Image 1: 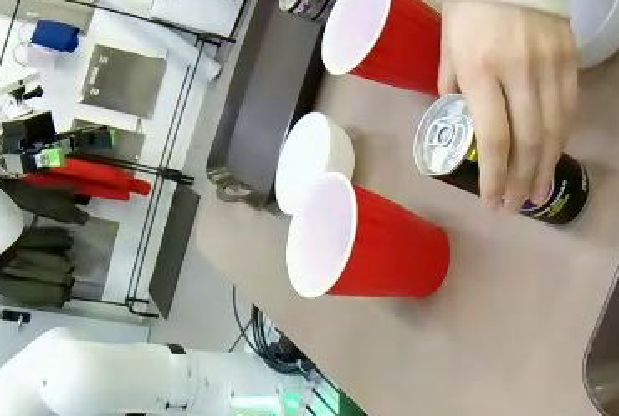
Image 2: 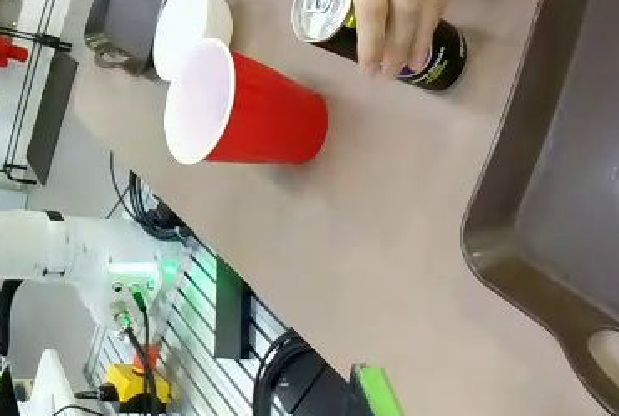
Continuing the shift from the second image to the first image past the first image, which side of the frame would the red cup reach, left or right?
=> Right.
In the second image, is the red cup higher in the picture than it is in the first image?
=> Yes.
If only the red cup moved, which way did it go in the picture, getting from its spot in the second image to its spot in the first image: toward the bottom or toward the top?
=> Toward the bottom.
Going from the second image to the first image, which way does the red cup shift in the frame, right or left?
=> Right.
